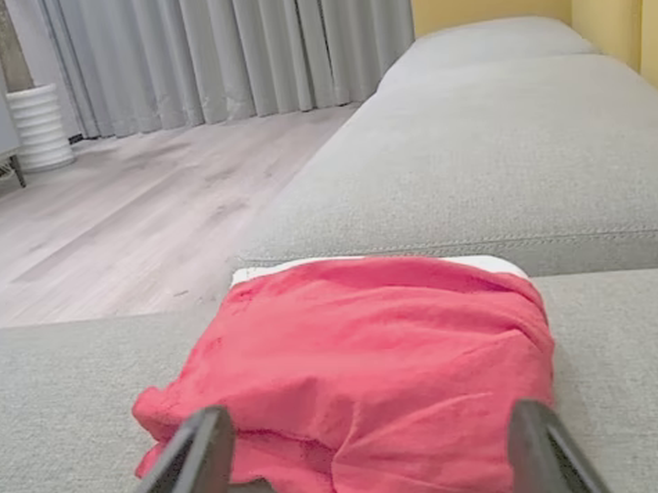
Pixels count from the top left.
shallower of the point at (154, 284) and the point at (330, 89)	the point at (154, 284)
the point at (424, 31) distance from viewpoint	3.02 m
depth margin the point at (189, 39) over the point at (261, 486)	3.64 m
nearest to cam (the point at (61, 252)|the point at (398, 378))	the point at (398, 378)
